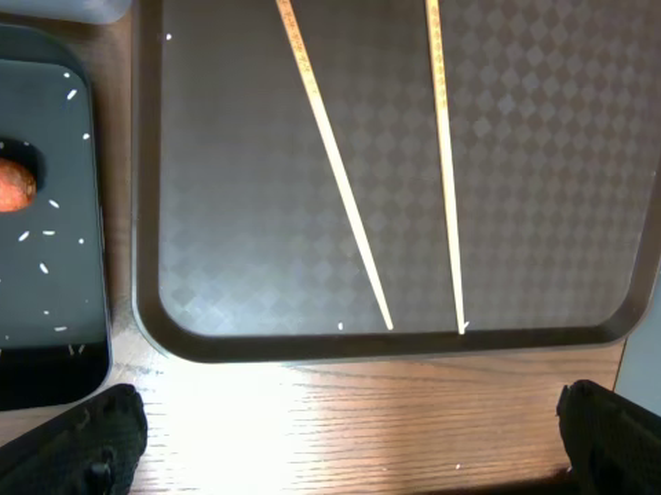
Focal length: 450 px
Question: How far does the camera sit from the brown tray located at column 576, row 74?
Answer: That's 32.5 centimeters.

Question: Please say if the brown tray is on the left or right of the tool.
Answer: Easy: right.

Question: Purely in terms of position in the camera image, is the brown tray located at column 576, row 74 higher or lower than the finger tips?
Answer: The brown tray located at column 576, row 74 is higher in the camera image.

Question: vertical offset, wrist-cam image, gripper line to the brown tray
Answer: Target offset 4.3 centimeters up.

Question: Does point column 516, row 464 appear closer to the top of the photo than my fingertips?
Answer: No.

